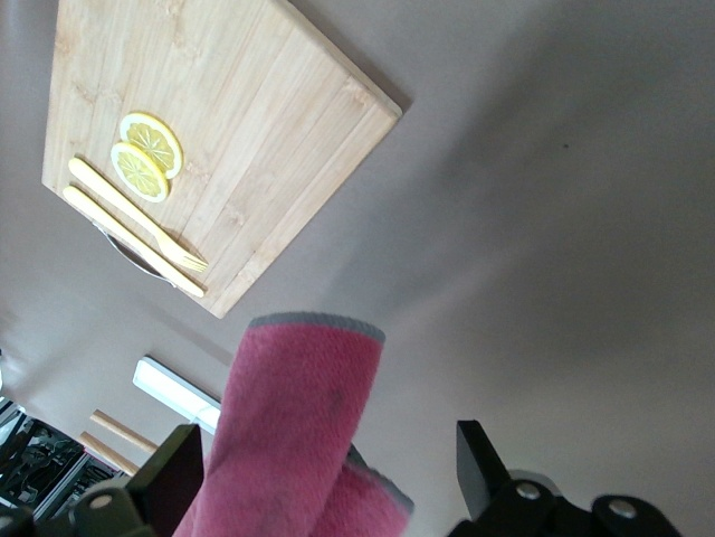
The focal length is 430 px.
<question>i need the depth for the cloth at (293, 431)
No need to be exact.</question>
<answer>16 centimetres</answer>
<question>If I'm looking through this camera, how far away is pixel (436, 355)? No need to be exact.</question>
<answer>43 centimetres</answer>
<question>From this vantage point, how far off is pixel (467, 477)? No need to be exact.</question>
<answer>13 centimetres</answer>
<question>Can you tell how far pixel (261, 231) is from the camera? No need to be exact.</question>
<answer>39 centimetres</answer>
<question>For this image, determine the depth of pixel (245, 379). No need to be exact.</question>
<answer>17 centimetres</answer>
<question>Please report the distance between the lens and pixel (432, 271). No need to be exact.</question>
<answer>36 centimetres</answer>
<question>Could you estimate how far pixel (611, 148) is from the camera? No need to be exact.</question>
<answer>26 centimetres</answer>
